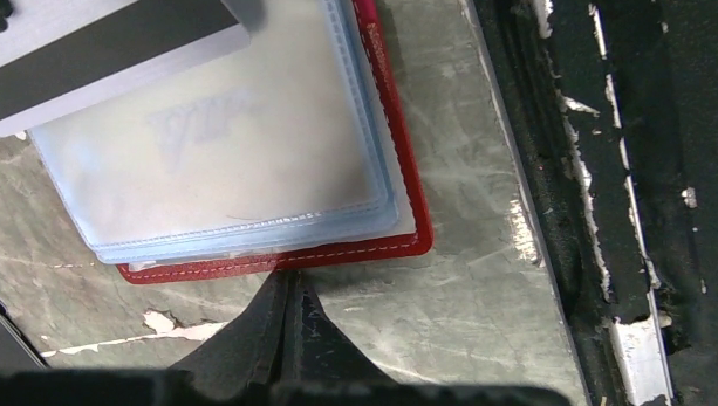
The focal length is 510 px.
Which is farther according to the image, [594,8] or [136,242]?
[136,242]

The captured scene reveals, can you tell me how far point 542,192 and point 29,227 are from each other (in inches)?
6.45

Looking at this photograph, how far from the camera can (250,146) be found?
11.6 centimetres

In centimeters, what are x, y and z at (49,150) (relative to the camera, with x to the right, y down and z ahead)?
(-8.3, -1.4, 13.0)

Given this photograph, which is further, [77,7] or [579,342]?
[579,342]

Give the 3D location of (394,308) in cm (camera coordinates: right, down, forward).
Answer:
(1.0, 3.0, 14.6)

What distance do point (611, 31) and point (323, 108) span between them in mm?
57

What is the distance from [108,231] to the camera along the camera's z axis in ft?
0.45

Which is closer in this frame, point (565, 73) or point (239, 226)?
point (565, 73)

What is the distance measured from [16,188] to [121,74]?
0.08 m

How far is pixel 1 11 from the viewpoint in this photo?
8.9cm

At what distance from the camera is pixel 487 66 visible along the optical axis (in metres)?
0.11

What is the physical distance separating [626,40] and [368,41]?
0.160ft

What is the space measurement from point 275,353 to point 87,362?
0.508ft

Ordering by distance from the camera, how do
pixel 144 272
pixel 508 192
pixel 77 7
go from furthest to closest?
pixel 144 272
pixel 508 192
pixel 77 7

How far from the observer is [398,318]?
147 millimetres

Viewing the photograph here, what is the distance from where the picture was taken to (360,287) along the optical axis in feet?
0.48

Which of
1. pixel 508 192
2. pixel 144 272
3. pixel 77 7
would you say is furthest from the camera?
pixel 144 272

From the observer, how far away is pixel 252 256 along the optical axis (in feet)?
0.47

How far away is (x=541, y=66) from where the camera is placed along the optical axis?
107 millimetres

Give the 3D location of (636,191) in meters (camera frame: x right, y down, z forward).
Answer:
(0.060, -0.002, 0.114)

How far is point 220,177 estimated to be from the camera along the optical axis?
0.12 meters

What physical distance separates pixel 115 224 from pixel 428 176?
86 mm
